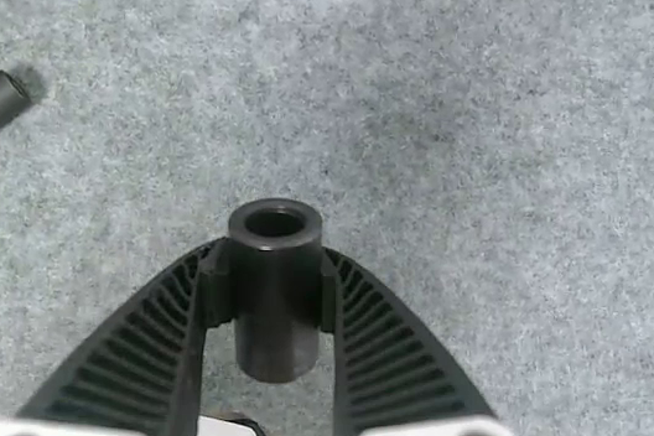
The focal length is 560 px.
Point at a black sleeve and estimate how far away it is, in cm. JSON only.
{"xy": [274, 285], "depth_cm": 11.8}
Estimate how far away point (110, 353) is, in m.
0.09
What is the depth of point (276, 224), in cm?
13.3
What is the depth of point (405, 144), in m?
0.27
